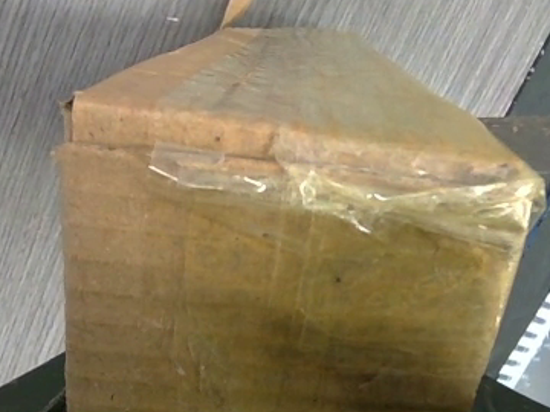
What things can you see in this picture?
cardboard box, clear tape, grey streaked surface
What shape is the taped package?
boxy, with flat sides
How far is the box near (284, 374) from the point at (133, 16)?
17.8 centimeters
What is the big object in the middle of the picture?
It is a brown cardboard box.
